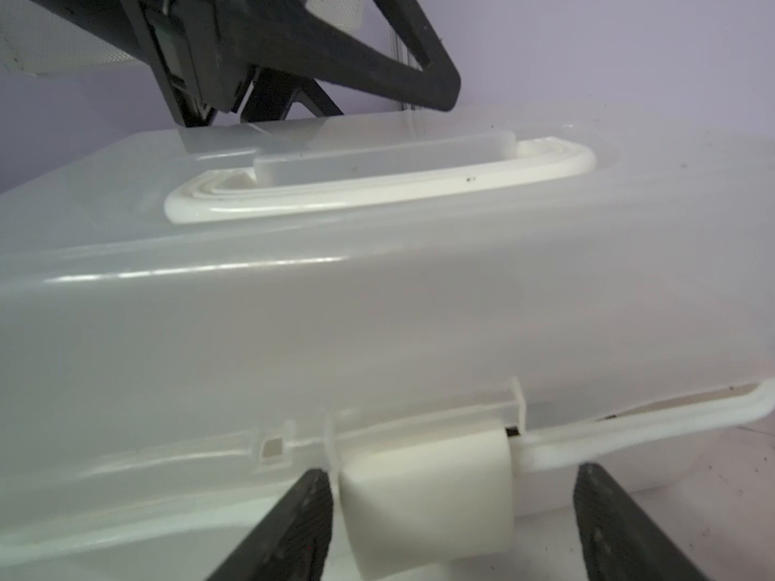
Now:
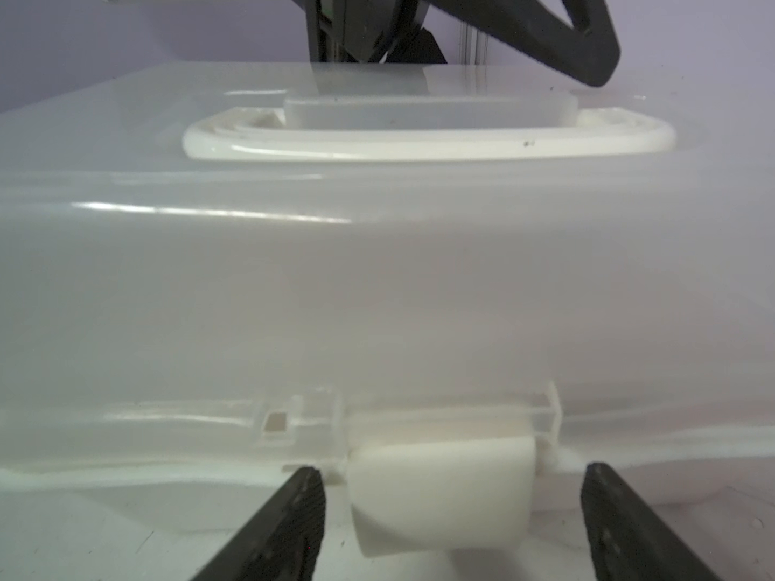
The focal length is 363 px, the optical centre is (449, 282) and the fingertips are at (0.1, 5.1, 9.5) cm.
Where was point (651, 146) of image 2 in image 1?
[577, 169]
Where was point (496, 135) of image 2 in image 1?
[444, 174]
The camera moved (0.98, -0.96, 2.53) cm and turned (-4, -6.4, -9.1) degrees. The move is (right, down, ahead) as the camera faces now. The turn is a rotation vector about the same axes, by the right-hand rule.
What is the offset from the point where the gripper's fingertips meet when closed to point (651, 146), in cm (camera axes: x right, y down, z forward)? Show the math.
In image 1: (577, 169)
Lens distortion: small, but non-square pixels can throw off triangulation
Depth ≈ 8.8 cm
Right of the camera ≈ 4.9 cm
Down from the camera ≈ -3.1 cm
From the fingertips = (right, down, depth) - fingertips = (4.9, -3.1, 8.8) - (0.1, 5.1, 9.5) = (4.8, -8.2, -0.7) cm
If I closed now, would that point be between the fingertips? no
